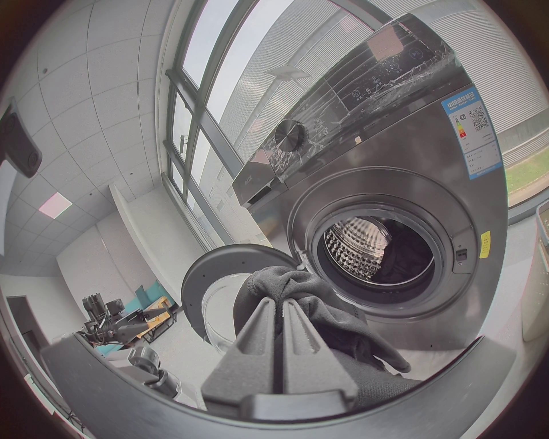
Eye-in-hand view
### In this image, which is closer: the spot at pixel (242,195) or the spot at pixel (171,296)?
the spot at pixel (242,195)

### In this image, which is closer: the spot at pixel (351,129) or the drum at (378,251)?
the spot at pixel (351,129)

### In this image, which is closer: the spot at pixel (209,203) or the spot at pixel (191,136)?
the spot at pixel (191,136)

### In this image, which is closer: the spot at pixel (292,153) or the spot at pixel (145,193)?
the spot at pixel (292,153)

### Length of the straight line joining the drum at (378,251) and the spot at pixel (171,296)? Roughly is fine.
350cm

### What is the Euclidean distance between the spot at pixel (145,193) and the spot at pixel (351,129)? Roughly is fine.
479cm

